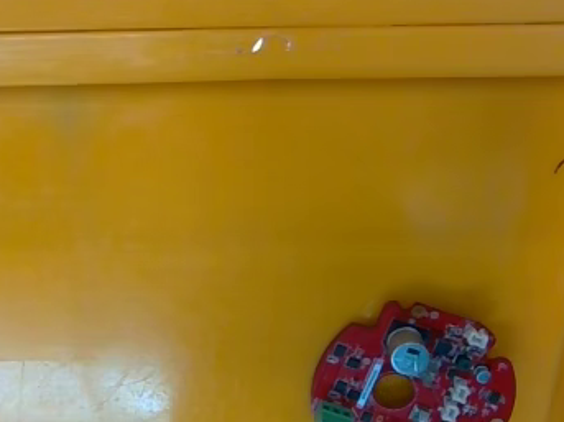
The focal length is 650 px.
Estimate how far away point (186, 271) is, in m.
0.284
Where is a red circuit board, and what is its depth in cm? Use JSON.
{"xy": [462, 403], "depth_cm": 29.2}
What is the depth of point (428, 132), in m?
0.262
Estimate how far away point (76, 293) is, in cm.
28.7
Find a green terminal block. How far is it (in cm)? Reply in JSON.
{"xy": [331, 421], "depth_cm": 29.9}
